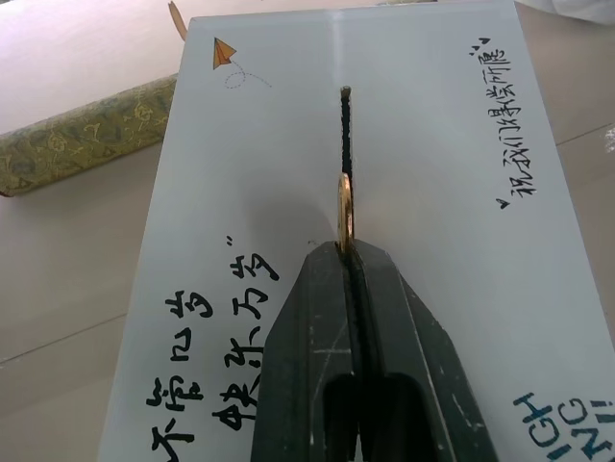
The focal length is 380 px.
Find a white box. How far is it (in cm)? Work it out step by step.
Position in the image: (424, 288)
Opposite edges: (146, 231), (578, 231)
Size in the image = 578 - 146 = 432 px
Physical size ≈ 12.0 cm
Distance from the camera = focal length · physical size / size in the image = 380 · 12.0 / 432 = 10.6 cm
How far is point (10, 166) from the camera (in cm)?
25.4
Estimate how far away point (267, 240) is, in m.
0.106
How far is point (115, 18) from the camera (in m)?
0.340
